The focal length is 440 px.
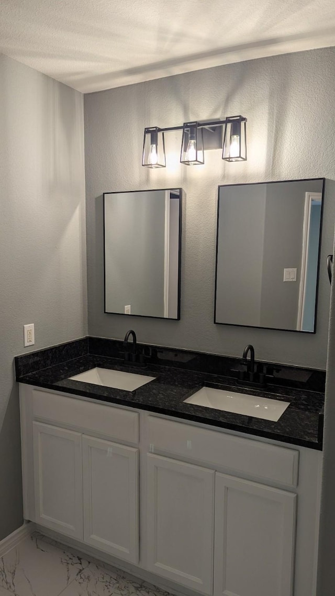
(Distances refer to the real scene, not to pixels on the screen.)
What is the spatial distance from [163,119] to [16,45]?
792 mm

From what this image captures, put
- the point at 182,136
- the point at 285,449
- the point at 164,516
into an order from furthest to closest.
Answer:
the point at 182,136 > the point at 164,516 > the point at 285,449

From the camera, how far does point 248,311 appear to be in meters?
2.27

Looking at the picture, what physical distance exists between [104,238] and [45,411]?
1.05 metres

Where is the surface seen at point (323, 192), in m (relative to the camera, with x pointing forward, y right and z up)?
(2.04, 0.72, 0.48)

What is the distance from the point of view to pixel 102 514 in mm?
2141

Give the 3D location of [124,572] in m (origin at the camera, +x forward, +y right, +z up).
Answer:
(2.17, -0.21, -1.34)

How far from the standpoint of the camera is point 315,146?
204 cm

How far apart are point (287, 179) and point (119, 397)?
1.29 metres

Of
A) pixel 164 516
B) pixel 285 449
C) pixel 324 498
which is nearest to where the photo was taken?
pixel 324 498

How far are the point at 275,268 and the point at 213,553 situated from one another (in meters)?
1.30

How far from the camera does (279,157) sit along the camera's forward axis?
6.98 ft

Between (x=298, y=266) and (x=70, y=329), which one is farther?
(x=70, y=329)

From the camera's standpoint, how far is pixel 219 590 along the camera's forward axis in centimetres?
186

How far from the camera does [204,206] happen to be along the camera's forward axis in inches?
92.4

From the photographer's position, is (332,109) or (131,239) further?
(131,239)

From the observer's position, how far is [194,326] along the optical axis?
8.03 ft

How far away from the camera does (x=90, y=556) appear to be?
89.4 inches

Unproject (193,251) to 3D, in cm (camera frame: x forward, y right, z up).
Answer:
(240, 14, 25)

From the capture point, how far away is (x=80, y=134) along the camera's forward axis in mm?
2668

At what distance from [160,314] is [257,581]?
1.34 m

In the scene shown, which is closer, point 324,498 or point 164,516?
point 324,498

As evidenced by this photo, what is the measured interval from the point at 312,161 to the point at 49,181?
139 centimetres
